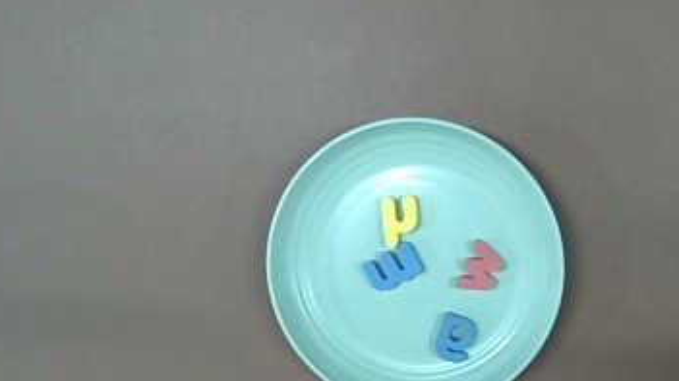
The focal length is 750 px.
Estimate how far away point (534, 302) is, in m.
0.507
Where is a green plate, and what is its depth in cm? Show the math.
Pixel: (383, 345)
Endpoints: (267, 265), (563, 265)
Size in the image = 563 - 267 = 296 px
Physical size ≈ 19.9 cm
Distance = focal length · physical size / size in the image = 750 · 19.9 / 296 = 50.4 cm
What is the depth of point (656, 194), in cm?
50.0
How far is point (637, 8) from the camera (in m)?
0.478
